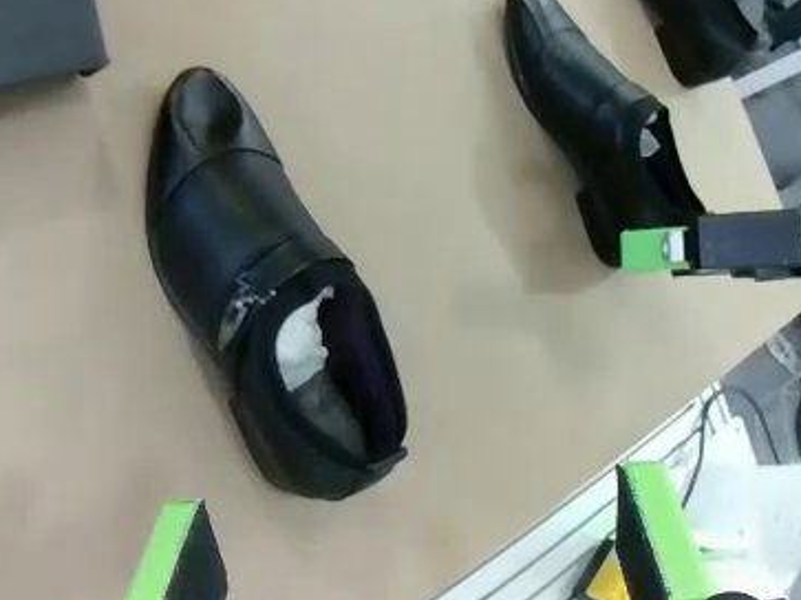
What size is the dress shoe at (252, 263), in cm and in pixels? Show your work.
True size ~ 25.9 cm
Opposite edges: (164, 100), (370, 483)
Size in pixels = sqrt((370 - 164)**2 + (483 - 100)**2) = 435 px
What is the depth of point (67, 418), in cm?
42.1
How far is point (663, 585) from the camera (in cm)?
10.4
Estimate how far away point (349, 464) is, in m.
0.427
